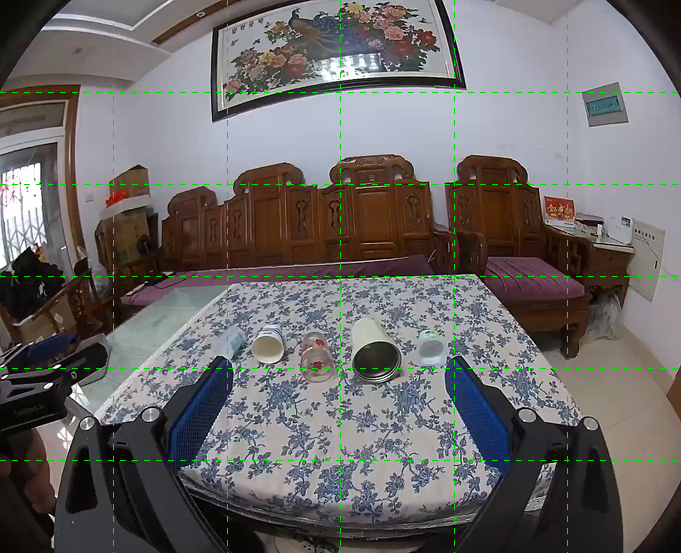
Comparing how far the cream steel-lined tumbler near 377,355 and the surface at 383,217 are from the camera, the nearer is the cream steel-lined tumbler near 377,355.
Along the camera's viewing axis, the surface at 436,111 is 133cm out.
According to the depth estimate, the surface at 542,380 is 37cm from the camera.
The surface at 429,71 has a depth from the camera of 121cm.
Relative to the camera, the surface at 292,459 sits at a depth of 32cm.
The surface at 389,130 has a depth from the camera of 143cm.
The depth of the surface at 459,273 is 101cm.
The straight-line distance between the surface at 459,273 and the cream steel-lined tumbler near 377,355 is 70cm.
